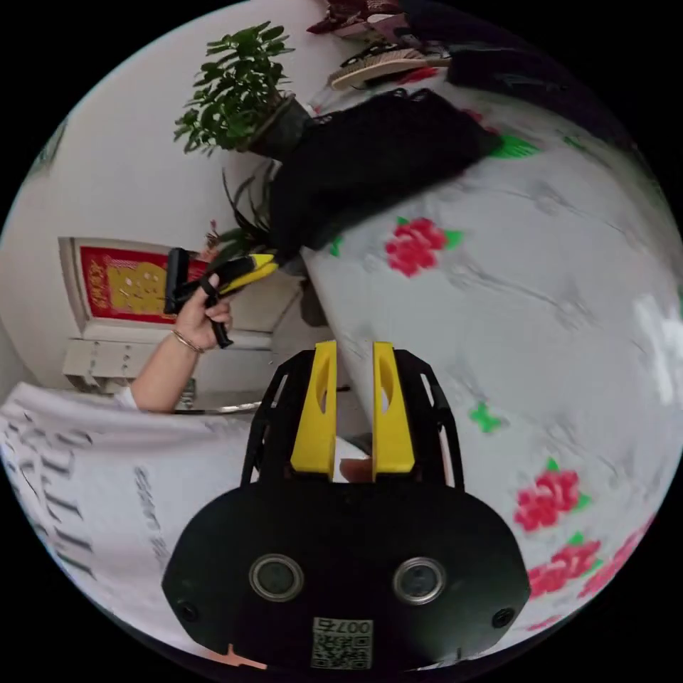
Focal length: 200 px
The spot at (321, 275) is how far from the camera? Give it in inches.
14.8 in from the camera.

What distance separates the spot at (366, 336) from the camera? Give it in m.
It's roughly 0.293 m from the lens.

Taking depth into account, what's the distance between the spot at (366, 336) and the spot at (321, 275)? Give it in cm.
That's roughly 16.8 cm.

